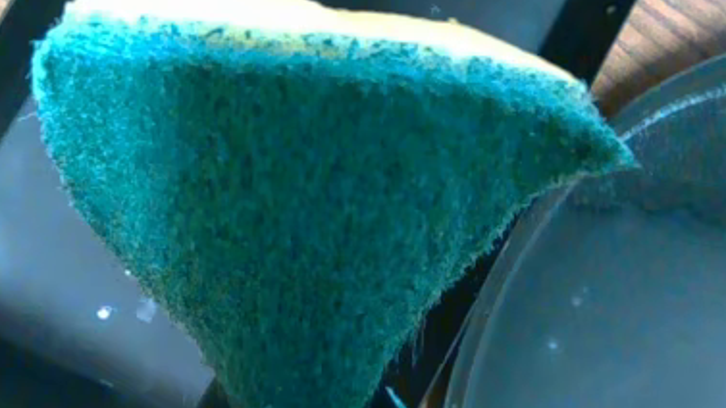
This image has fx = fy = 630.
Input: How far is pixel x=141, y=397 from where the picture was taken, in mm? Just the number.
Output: 242
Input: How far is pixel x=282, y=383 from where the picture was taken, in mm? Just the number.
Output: 65
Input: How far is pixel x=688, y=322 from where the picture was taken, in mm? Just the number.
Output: 296
